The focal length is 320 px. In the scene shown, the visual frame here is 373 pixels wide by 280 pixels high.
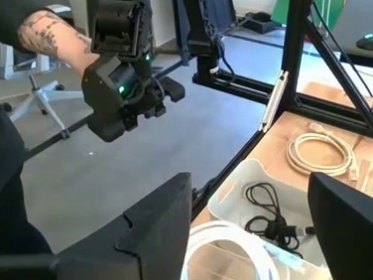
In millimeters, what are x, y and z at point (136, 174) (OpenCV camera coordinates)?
(-276, 192, 1872)

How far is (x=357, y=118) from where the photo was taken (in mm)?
730

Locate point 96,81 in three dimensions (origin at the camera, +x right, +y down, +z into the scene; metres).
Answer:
(-0.102, -0.067, 0.382)

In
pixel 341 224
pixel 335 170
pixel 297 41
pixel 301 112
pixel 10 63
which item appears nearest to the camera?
pixel 341 224

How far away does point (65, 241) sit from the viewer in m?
1.548

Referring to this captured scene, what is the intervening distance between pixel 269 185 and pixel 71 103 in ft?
7.195

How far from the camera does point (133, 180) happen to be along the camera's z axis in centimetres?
183.0

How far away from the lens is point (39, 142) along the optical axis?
2.123 m

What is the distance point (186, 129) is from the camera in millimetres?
2183

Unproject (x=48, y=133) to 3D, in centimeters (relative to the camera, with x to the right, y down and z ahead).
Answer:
(-88.8, -4.5, 219.5)

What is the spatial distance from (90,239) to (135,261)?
0.012m

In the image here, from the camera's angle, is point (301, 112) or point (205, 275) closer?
point (205, 275)

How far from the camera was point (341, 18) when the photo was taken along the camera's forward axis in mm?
1139

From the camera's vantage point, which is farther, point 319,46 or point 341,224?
point 319,46

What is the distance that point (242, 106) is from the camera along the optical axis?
2.382 meters

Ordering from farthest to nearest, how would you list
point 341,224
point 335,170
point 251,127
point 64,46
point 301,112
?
point 251,127 → point 301,112 → point 335,170 → point 64,46 → point 341,224

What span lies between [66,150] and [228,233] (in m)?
1.833

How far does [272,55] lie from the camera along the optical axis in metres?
2.929

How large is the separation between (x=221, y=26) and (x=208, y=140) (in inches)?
69.05

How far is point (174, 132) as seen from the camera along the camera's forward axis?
216.0 cm

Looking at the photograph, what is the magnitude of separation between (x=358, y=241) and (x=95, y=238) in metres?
0.058

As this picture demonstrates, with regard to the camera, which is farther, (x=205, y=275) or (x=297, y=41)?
(x=297, y=41)

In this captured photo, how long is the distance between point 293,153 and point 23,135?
2.002 meters
